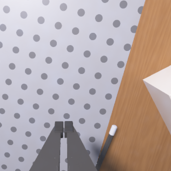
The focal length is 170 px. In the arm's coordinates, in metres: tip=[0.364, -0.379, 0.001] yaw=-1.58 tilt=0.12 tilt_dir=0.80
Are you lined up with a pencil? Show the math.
Pencil: at (106, 147)
Spot straight below the gripper: (68, 101)
Gap right in the picture ≈ 0.056 m
Gap up in the picture ≈ -0.064 m
Picture right, in the arm's axes = (cos(yaw), sin(yaw)) = (cos(-1.58), sin(-1.58)) = (-0.009, -1.000)
Picture up, in the arm's axes = (-sin(yaw), cos(yaw)) = (1.000, -0.009)
Move = gap right × picture right + gap up × picture up = 0.056 × (-0.009, -1.000) + (-0.064) × (1.000, -0.009) = (-0.065, -0.055) m
Target = tip + move = (0.364, -0.379) + (-0.065, -0.055) = (0.299, -0.434) m
Distance to move = √((-0.065)² + (-0.055)²) = 0.085 m
Lined up (within 0.02 m)? 0.085 ≥ 0.02, so no
